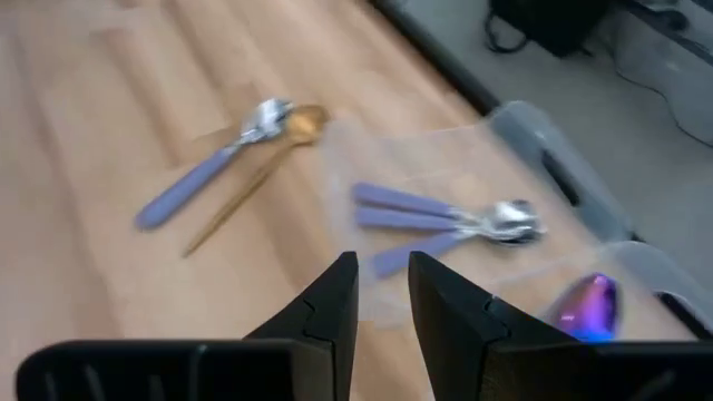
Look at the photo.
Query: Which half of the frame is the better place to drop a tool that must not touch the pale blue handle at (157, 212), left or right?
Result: Right
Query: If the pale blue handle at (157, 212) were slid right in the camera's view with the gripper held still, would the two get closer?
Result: Yes
